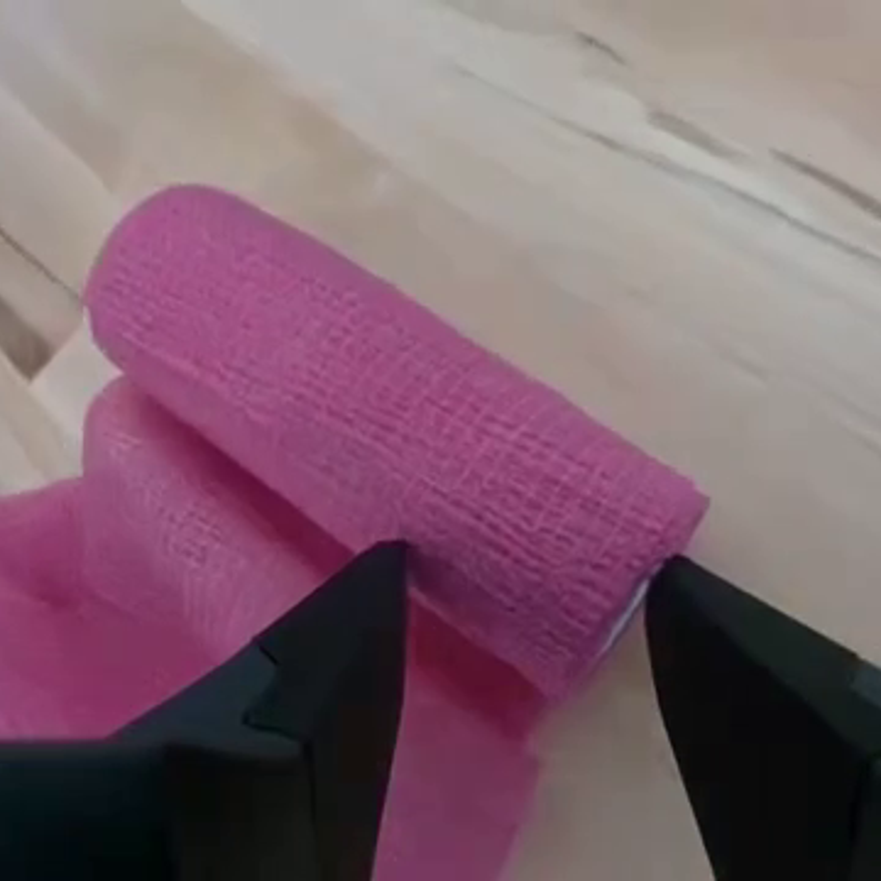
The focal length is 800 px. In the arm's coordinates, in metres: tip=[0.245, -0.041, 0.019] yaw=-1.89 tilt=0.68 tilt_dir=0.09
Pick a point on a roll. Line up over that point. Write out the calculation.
Roll: at (385, 424)
Where the gripper would land: (536, 578)
Error right in the image ≈ -0.018 m
Error up in the image ≈ 0.020 m
Image right, in the arm's axes = (cos(yaw), sin(yaw)) = (cos(-1.89), sin(-1.89)) = (-0.314, -0.949)
Image up, in the arm's axes = (-sin(yaw), cos(yaw)) = (0.949, -0.314)
Move = error right × image right + error up × image up = -0.018 × (-0.314, -0.949) + 0.020 × (0.949, -0.314) = (0.025, 0.011) m
New position = tip + move = (0.245, -0.041) + (0.025, 0.011) = (0.270, -0.030) m
Length of the move = √(0.025² + 0.011²) = 0.027 m
Lined up before moving (within 0.02 m)? 0.027 ≥ 0.02, so no
